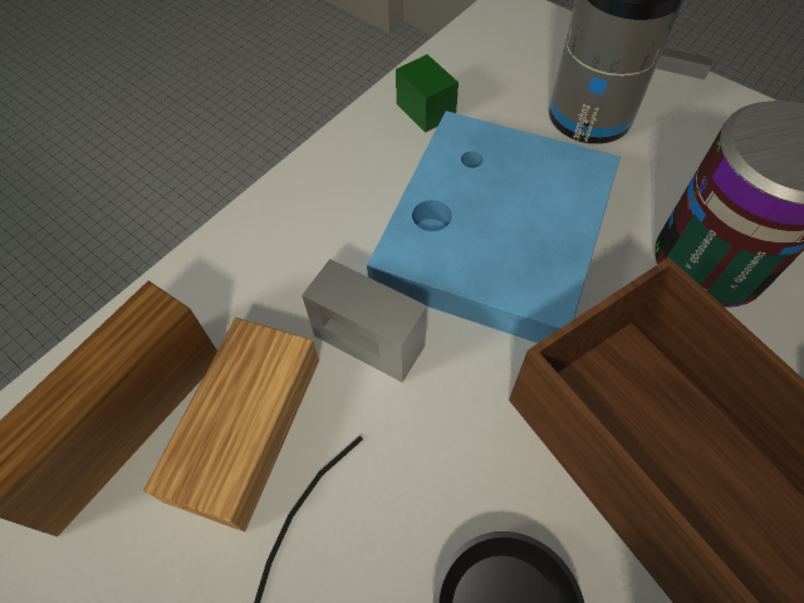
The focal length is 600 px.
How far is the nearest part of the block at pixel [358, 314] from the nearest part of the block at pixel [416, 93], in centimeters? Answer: 17
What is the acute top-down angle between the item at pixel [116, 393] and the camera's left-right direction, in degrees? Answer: 56
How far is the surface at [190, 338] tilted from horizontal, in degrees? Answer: 90
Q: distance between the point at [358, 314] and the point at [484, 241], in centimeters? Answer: 10
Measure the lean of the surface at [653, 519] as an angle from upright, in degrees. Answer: 0
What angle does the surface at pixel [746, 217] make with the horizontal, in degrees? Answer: 90
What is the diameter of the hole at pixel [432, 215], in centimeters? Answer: 3
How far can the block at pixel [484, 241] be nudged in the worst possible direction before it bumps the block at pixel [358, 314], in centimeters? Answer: 2
